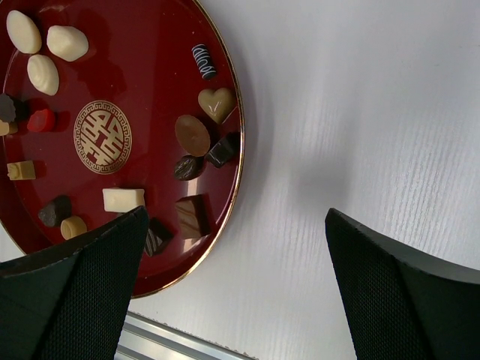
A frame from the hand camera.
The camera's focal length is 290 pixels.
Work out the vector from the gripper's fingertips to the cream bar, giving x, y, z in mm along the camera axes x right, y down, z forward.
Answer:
(-102, 1, 111)
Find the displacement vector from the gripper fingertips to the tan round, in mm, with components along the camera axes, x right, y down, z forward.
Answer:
(-164, 30, 142)
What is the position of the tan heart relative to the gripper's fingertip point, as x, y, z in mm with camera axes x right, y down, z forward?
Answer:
(-15, -77, 76)
